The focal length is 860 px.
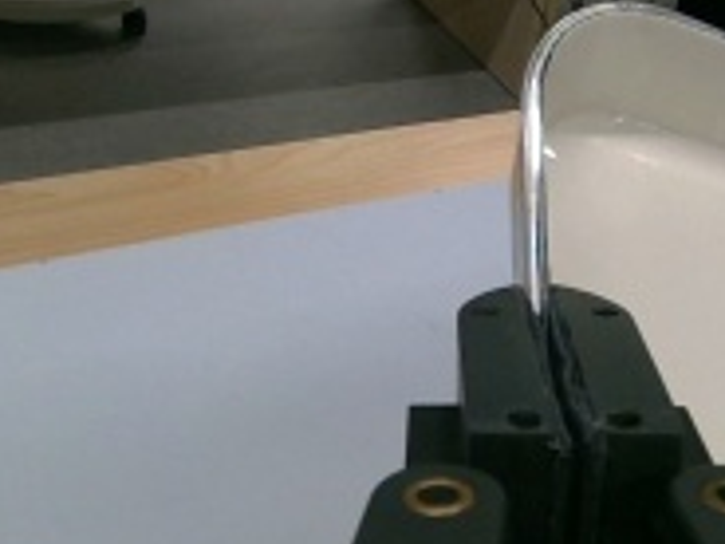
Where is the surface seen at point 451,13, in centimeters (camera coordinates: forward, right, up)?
(201.9, 21.2, 60.3)

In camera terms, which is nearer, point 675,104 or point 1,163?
point 675,104

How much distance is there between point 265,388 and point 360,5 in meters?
1.880

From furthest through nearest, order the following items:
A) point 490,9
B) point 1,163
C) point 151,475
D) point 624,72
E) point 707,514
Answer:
point 490,9 → point 1,163 → point 151,475 → point 624,72 → point 707,514

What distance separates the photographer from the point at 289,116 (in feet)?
5.516

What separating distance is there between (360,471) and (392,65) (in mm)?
1646

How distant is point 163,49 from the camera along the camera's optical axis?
184.6 centimetres

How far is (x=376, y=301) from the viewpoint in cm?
39.4

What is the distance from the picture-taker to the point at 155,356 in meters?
0.359

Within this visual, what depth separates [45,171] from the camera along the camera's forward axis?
4.878ft

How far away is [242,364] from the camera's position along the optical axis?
35.9 cm

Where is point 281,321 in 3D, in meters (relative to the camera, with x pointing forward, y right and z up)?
(0.380, -0.034, -0.022)

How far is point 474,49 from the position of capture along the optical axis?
1.947 meters

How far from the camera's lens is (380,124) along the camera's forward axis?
5.523 feet

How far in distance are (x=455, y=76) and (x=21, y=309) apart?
5.210ft

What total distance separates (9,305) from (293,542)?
0.549ft

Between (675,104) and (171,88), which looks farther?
(171,88)

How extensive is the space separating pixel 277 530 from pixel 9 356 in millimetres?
135

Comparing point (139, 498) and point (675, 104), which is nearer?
point (675, 104)

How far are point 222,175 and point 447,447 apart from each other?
1.393 ft

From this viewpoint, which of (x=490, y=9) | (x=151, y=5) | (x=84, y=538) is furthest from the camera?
(x=151, y=5)

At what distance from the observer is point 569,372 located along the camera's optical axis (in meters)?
0.090

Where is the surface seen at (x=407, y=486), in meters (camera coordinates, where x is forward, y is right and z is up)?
(0.071, 0.004, -0.018)
